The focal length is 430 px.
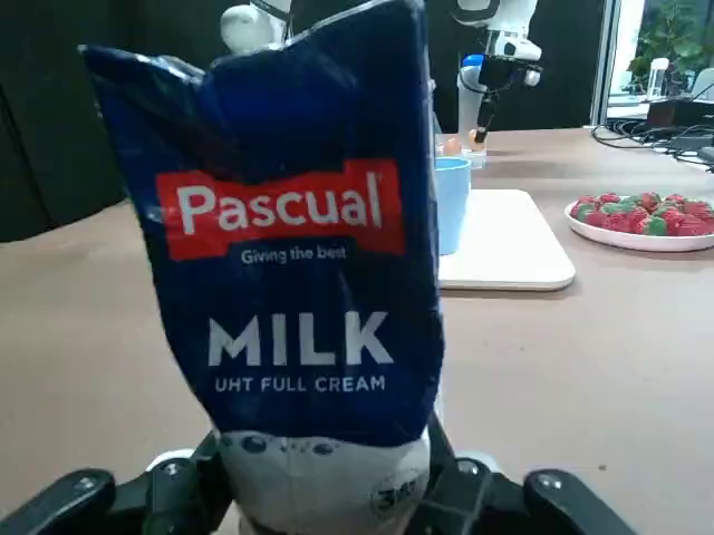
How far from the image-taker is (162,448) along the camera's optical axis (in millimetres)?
265

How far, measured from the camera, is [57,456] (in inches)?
10.45

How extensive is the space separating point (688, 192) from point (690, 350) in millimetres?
524

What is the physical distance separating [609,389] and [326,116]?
28.7 cm

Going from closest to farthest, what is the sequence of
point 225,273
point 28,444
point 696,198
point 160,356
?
point 225,273 → point 28,444 → point 160,356 → point 696,198

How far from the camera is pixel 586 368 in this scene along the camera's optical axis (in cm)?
30.7

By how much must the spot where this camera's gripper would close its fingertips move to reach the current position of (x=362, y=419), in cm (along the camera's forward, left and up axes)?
(-5.9, -0.9, 2.1)

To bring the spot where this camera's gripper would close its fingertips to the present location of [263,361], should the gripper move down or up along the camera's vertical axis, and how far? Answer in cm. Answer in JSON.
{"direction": "up", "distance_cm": 3.4}

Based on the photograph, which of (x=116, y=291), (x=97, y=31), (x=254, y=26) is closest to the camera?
(x=116, y=291)

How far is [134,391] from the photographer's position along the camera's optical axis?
12.60 inches

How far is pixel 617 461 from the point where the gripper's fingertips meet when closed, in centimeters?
17.5

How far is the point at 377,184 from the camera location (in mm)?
86

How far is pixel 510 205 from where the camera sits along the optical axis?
26.37 inches

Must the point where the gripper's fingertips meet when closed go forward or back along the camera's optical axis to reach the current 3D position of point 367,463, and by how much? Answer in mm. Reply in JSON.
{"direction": "back", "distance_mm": 58}

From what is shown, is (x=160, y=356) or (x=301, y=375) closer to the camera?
(x=301, y=375)

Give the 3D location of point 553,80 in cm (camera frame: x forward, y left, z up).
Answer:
(151.9, -69.2, 66.9)

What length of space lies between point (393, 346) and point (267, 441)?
0.122 feet

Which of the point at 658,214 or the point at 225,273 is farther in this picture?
the point at 658,214

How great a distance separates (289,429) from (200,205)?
5.3 cm

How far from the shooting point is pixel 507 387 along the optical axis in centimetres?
29.4

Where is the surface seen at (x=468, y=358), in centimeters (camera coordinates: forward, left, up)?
(32.8, -8.3, -6.8)

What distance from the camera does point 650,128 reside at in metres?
1.19

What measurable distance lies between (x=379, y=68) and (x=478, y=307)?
345 millimetres

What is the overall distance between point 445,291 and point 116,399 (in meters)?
0.30

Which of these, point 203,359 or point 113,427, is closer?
point 203,359

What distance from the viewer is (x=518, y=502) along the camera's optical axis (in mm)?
98

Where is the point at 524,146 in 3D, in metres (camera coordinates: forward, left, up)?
(1.256, -0.486, 0.359)
